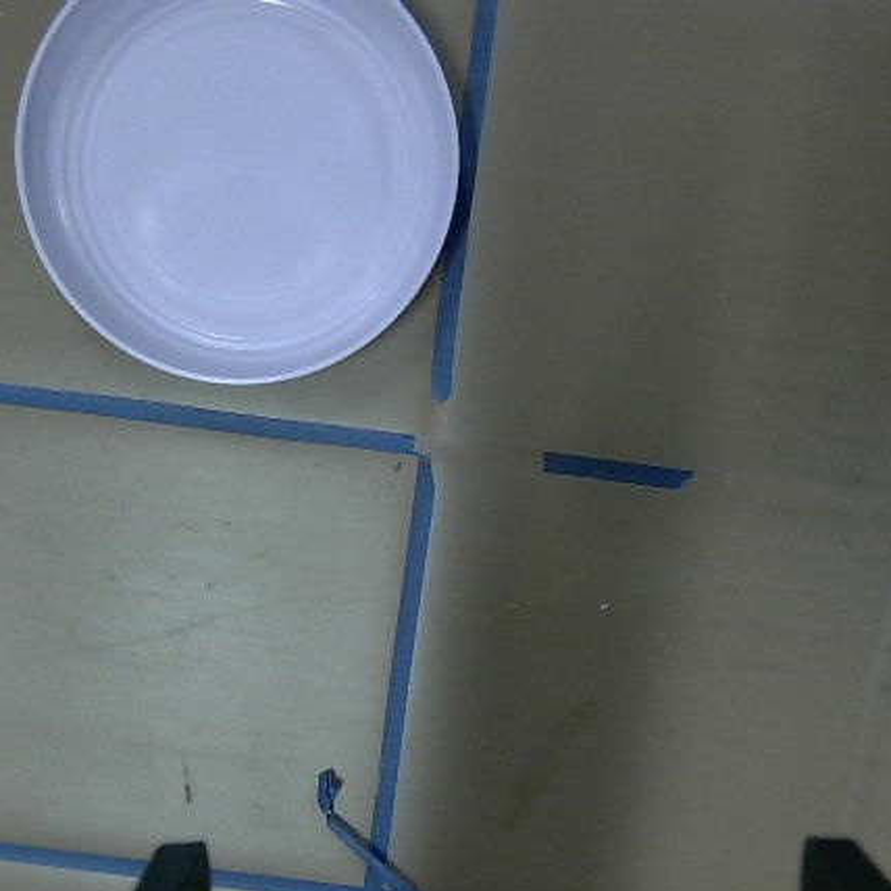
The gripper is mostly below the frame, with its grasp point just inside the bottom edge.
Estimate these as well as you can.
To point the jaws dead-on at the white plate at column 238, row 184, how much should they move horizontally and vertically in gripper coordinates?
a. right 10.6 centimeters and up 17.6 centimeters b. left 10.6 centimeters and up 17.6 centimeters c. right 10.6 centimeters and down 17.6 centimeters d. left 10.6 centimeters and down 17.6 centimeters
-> b
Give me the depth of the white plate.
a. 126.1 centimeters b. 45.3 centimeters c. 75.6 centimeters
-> b
